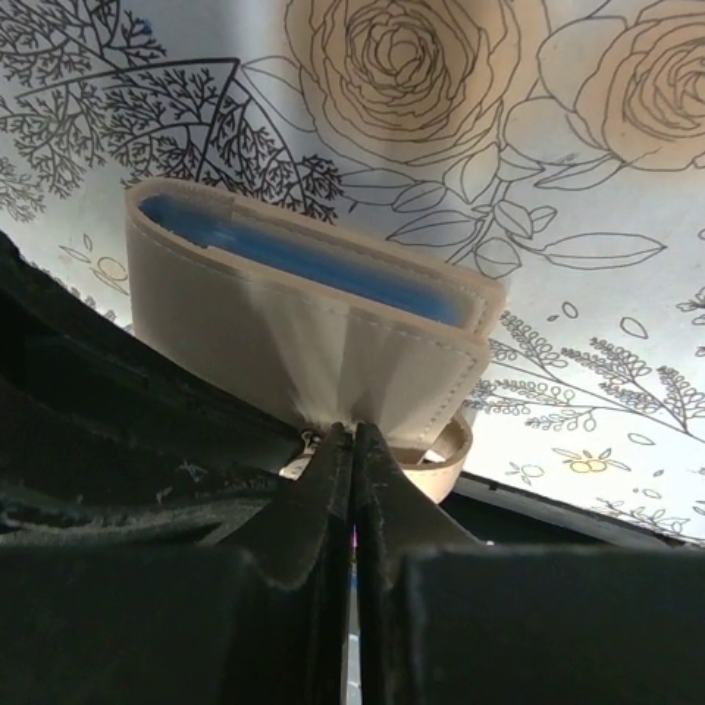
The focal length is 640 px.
> How long does the wallet measure from end to end? Use a full sentence.
Lengthwise, the wallet comes in at around 7.7 cm.
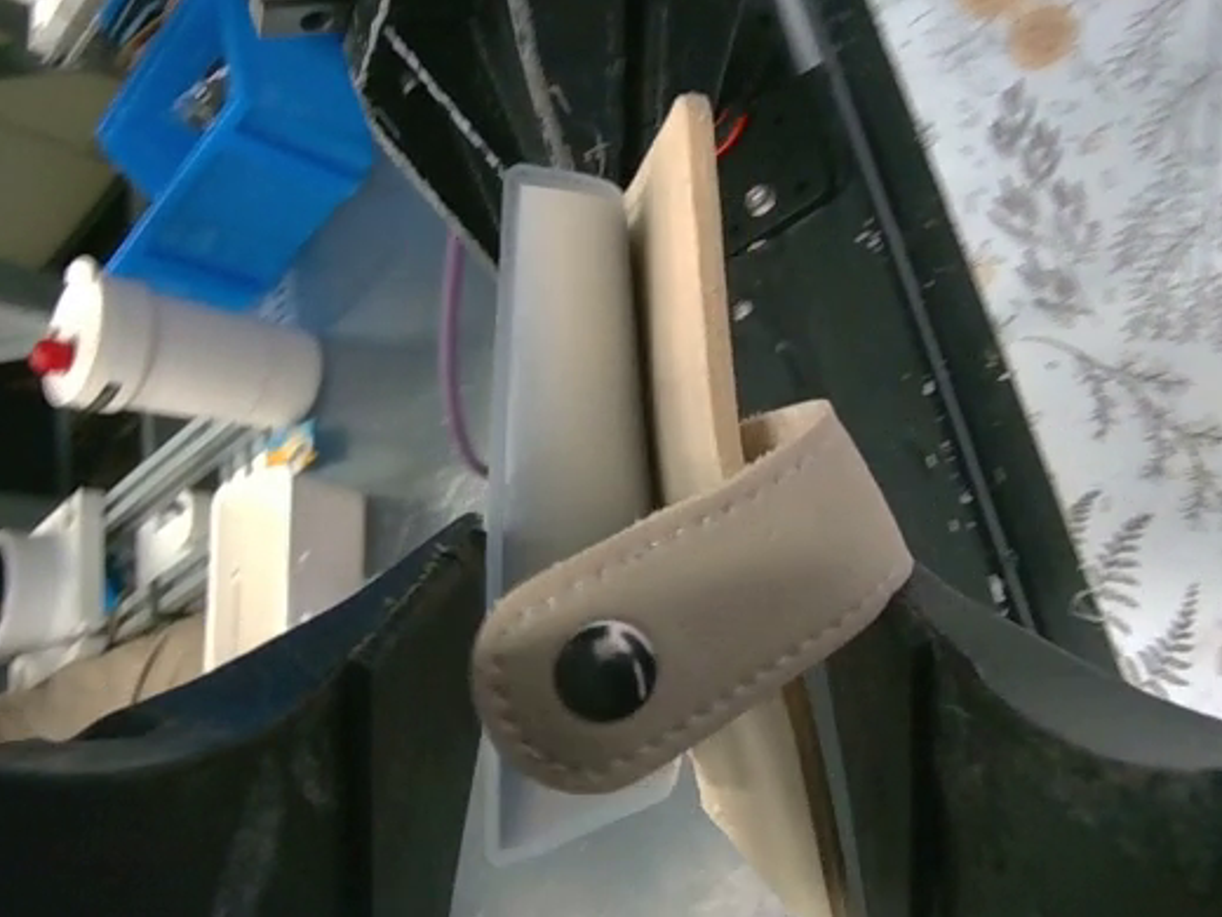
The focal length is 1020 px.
> How long does the strap located at (732,588) measure from end to end? Use a full sentence.
Lengthwise, the strap located at (732,588) comes in at around 4.7 cm.
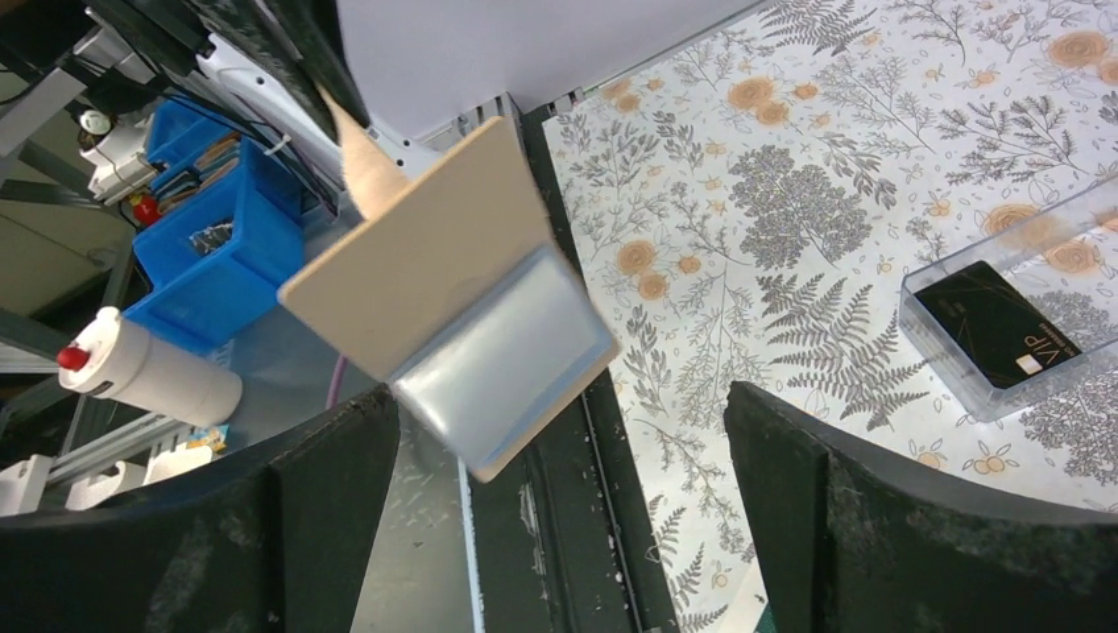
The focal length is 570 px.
> How long does the card located at (1011,342) measure from end to end? Use a full sentence.
Lengthwise, the card located at (1011,342) comes in at around 8.0 cm.
